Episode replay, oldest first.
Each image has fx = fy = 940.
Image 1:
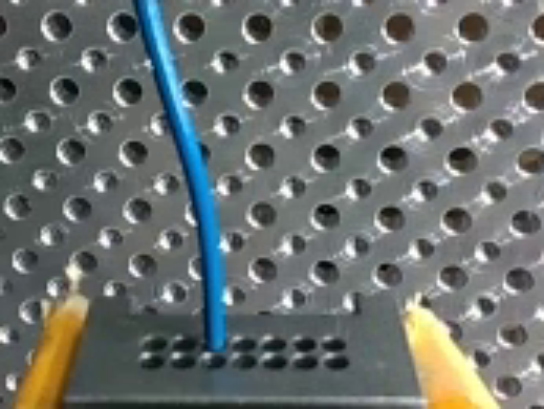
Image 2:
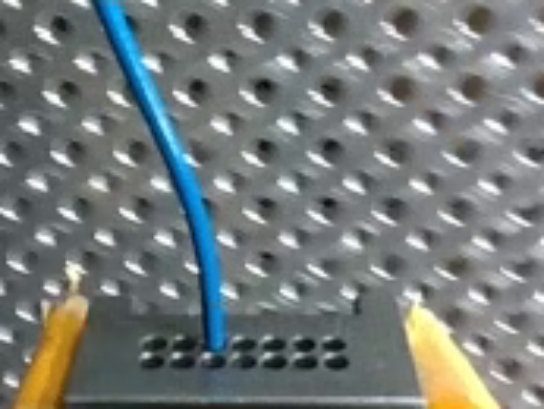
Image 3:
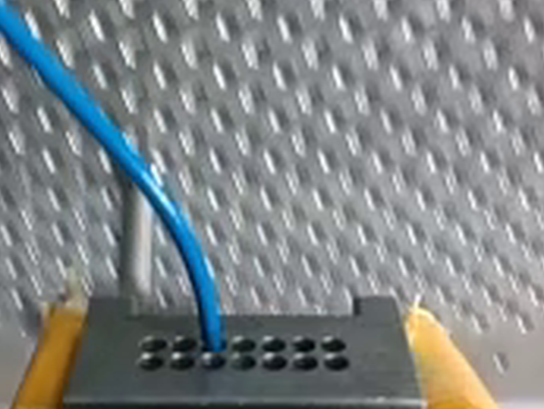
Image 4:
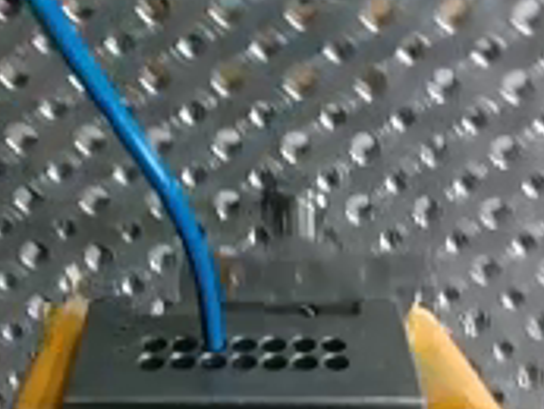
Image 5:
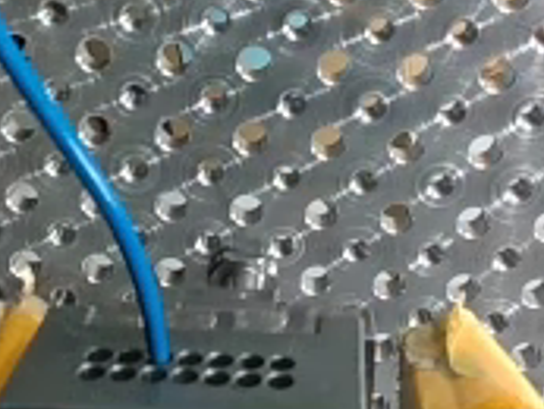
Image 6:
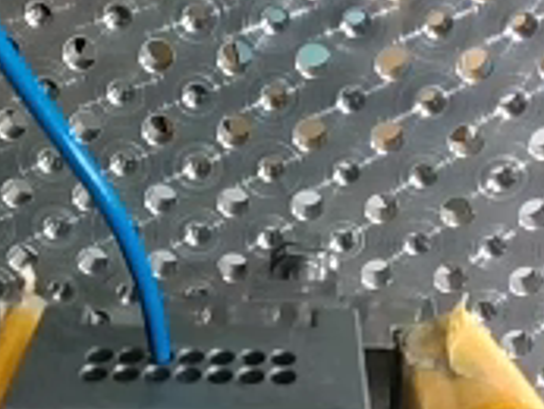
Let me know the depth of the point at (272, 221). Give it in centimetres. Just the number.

25.8

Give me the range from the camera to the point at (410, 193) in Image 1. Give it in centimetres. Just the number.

29.1

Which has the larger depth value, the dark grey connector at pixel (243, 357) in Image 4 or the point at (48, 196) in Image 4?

point at (48, 196) in Image 4

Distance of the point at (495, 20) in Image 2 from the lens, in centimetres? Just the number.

26.4

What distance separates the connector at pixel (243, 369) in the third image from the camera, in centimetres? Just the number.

11.1

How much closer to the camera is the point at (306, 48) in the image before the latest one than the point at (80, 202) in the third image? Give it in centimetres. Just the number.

12.0

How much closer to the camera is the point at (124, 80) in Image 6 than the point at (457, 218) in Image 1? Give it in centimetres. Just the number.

5.4

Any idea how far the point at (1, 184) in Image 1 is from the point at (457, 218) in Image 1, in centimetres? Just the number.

14.5

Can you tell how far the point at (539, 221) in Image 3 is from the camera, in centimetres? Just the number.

38.1

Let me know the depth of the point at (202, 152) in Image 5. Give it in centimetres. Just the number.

24.4

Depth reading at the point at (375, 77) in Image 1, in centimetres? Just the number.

27.6

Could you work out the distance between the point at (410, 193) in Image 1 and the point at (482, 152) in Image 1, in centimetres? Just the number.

2.5

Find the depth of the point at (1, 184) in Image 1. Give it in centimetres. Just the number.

30.2

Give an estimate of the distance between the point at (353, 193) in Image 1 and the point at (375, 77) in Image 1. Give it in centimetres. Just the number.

3.8

